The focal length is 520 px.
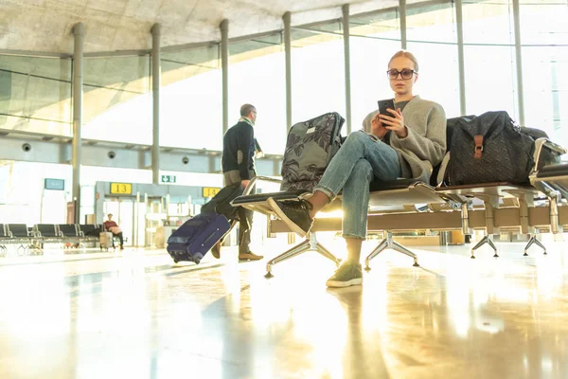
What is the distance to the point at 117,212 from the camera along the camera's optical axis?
16500 mm

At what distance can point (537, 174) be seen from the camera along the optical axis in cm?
222

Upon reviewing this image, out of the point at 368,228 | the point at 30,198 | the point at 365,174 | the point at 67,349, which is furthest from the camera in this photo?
the point at 30,198

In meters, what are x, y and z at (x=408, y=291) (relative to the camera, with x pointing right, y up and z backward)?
(0.55, -0.45, -2.29)

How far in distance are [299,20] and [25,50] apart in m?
8.54

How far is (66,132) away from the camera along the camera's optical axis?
1578 cm

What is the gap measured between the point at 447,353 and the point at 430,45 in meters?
14.3

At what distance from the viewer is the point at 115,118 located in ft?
54.1

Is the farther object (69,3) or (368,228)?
(69,3)

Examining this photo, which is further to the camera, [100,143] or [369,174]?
[100,143]

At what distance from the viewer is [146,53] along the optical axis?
17.0 meters

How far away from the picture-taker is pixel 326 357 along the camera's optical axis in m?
1.04

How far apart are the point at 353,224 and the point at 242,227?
2.65 metres

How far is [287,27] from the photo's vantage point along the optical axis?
51.9 ft

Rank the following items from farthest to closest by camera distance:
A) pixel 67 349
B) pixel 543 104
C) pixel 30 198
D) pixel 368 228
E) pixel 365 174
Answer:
1. pixel 30 198
2. pixel 543 104
3. pixel 368 228
4. pixel 365 174
5. pixel 67 349

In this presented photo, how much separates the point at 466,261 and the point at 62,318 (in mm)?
4004

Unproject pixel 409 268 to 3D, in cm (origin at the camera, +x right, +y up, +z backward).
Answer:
(93, -59, -382)

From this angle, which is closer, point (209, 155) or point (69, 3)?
point (69, 3)

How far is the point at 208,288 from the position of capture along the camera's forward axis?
8.39 ft

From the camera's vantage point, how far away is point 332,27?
16016mm

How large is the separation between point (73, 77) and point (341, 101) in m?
8.36

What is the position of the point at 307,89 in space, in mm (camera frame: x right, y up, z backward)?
(697, 3003, -15531)

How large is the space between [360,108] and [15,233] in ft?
32.1
